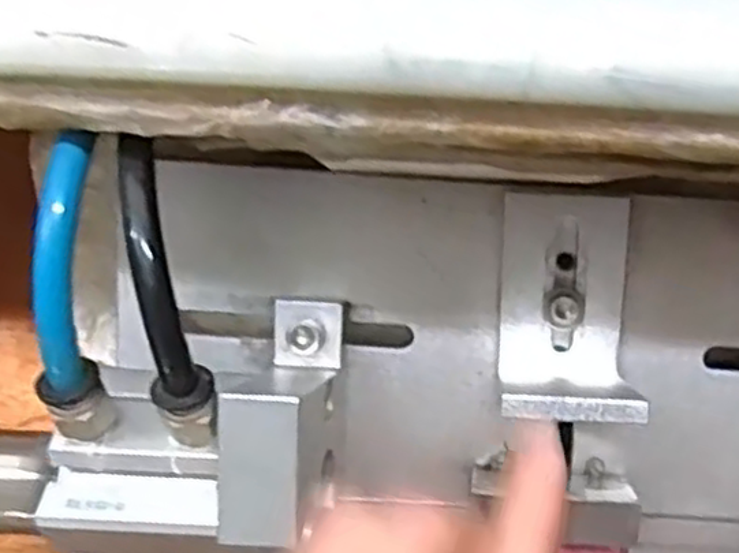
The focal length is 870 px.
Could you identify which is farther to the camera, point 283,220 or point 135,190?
point 283,220

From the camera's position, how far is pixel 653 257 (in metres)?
0.260

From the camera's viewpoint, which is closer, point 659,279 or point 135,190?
point 135,190

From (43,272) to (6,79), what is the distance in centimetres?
4.1

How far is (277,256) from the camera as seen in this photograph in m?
0.280

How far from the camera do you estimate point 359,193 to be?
0.274m

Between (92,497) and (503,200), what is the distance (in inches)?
5.55

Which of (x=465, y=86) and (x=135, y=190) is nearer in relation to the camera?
(x=465, y=86)

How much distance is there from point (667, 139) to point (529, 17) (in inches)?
1.51

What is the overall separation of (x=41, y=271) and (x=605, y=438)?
168 mm

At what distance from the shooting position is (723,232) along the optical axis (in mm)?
257

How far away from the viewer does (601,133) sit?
186mm

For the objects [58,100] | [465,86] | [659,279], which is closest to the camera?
[465,86]

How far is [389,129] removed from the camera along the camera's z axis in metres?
0.193

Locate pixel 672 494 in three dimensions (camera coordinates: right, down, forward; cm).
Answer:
(9.7, 7.0, 26.0)

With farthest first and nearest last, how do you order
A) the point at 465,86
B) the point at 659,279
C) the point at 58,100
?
the point at 659,279
the point at 58,100
the point at 465,86

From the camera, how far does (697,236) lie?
0.847 feet

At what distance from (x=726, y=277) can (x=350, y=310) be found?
4.62 inches

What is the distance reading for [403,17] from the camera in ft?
0.608

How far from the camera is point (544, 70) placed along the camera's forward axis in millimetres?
179

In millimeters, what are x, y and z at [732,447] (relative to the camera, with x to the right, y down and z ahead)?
(116, 54, 258)

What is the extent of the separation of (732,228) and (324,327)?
12.8 centimetres

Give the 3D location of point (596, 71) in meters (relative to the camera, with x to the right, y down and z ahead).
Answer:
(0.047, -0.041, 0.177)
